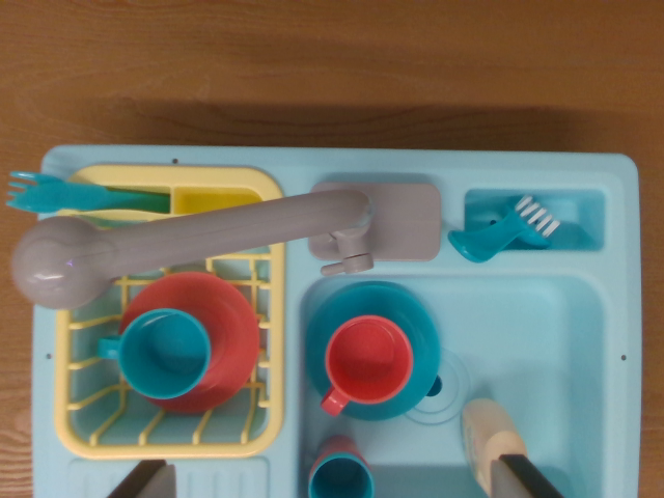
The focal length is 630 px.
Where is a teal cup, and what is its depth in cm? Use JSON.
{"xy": [162, 352], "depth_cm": 45.1}
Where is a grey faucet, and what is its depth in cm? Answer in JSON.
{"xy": [67, 259], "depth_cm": 21.4}
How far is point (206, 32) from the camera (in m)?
0.51
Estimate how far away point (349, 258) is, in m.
0.36
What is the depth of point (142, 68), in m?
0.51
